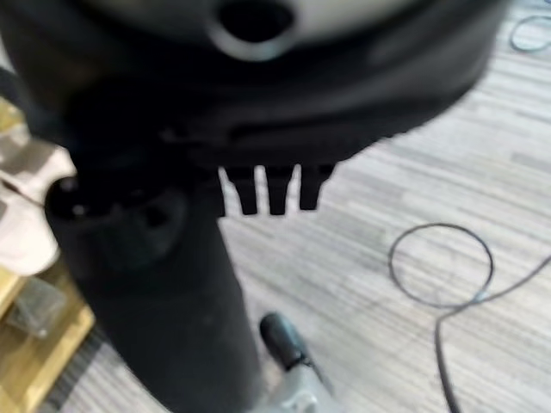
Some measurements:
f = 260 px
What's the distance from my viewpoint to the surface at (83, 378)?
57.6 cm

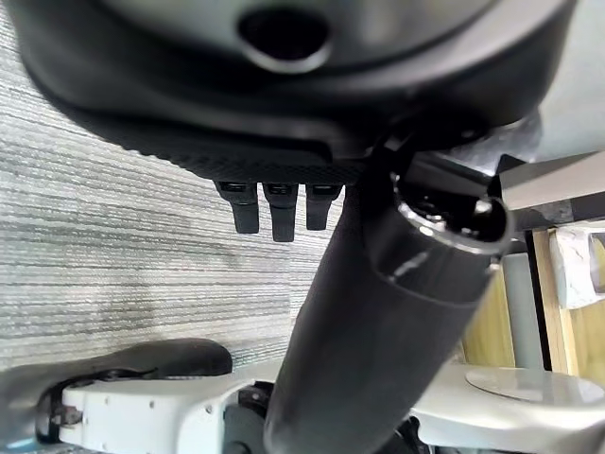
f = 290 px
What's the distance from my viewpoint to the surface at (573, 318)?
27.0 cm

